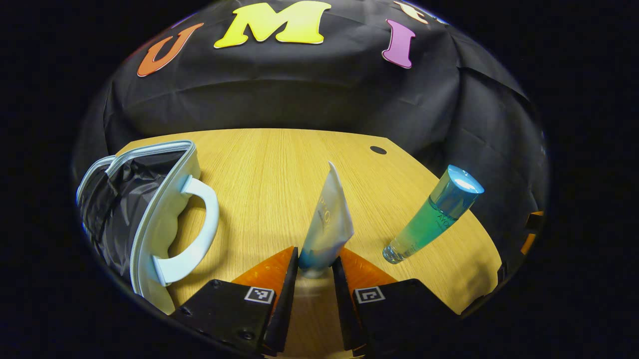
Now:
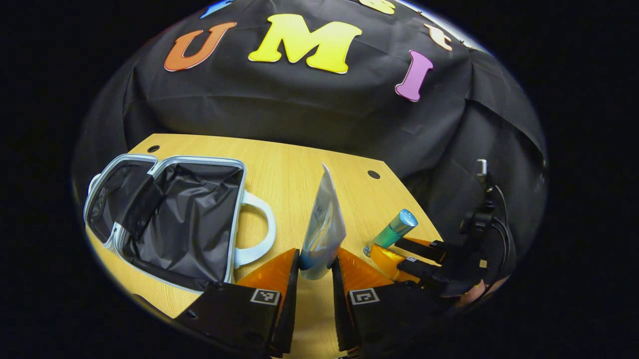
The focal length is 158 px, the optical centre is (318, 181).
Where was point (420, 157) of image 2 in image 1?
[426, 131]
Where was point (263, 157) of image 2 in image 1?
[234, 144]
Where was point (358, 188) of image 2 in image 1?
[361, 166]
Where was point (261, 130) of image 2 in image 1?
[235, 117]
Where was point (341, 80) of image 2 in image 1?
[319, 50]
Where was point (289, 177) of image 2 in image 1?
[264, 161]
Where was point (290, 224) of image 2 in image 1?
[258, 223]
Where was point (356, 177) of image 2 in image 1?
[356, 154]
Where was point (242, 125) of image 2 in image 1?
[214, 115]
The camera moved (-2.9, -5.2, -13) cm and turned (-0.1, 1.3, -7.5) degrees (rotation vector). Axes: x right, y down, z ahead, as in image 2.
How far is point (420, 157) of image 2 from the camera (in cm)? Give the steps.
Match in image 1: (426, 131)
Lens distortion: too large to triangulate
Depth by eye ≈ 70.1 cm
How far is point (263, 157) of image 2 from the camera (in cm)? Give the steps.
Match in image 1: (234, 144)
Lens distortion: too large to triangulate
Depth by eye ≈ 48.6 cm
